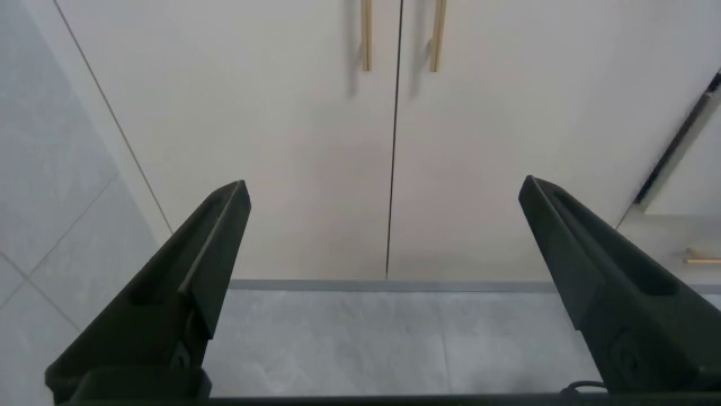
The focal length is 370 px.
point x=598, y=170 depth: 54.5 centimeters
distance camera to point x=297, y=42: 43.1 centimeters
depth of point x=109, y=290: 56.3 centimeters
